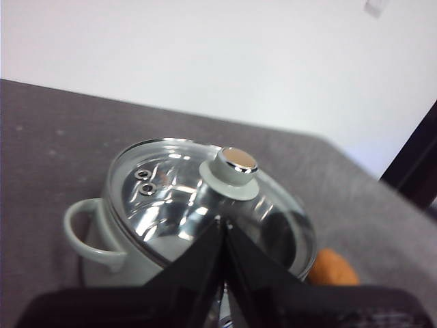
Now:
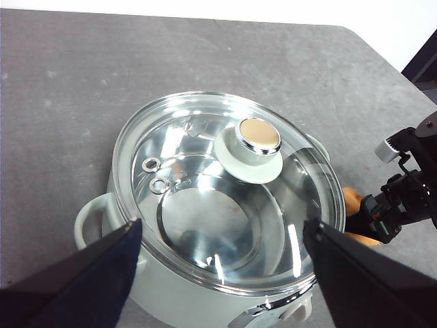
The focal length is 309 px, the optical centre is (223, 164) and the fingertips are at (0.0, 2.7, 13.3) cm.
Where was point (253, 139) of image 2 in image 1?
[234, 161]
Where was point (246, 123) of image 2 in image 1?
[228, 150]
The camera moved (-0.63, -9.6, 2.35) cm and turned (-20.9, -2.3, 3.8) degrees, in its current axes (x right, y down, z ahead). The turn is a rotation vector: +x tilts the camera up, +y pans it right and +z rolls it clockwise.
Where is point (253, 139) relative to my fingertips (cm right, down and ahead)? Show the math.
In image 1: (234, 161)
Lens distortion: small
Without the rotation = (234, 161) rotated by (20.9, 2.3, -3.8) degrees = (244, 41)
Shift in y = 41 - 139 = -98 px
Pixels from centre = 41 - 164 = -123 px
Depth = (focal length × move down - pixels from centre × move ahead) / shift = (309 × (-9.6) - (-123) × 2.35) / (-98) = (-2966.4 - (-289.05)) / (-98) = -2677.35 / (-98) = 27.3 cm
Right of the camera = (x - centre x) × depth / focal length = (253 - 223) × 27.3 / 309 = 2.7 cm
Down from the camera = (y - centre y) × depth / focal length = (139 - 164) × 27.3 / 309 = -2.2 cm
From the fingertips = (right, down, depth) - fingertips = (2.7, -2.2, 27.3) - (0.0, 2.7, 13.3) = (2.7, -4.9, 14.0) cm
Between the fingers? no
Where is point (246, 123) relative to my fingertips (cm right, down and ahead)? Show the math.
In image 1: (228, 150)
Lens distortion: small
Without the rotation = (228, 150) rotated by (20.9, 2.3, -3.8) degrees = (237, 29)
Shift in y = 29 - 123 = -94 px
Pixels from centre = 29 - 164 = -135 px
Depth = (focal length × move down - pixels from centre × move ahead) / shift = (309 × (-9.6) - (-135) × 2.35) / (-94) = (-2966.4 - (-317.25)) / (-94) = -2649.15 / (-94) = 28.2 cm
Right of the camera = (x - centre x) × depth / focal length = (246 - 223) × 28.2 / 309 = 2.1 cm
Down from the camera = (y - centre y) × depth / focal length = (123 - 164) × 28.2 / 309 = -3.7 cm
From the fingertips = (right, down, depth) - fingertips = (2.1, -3.7, 28.2) - (0.0, 2.7, 13.3) = (2.1, -6.4, 14.9) cm
Between the fingers? no
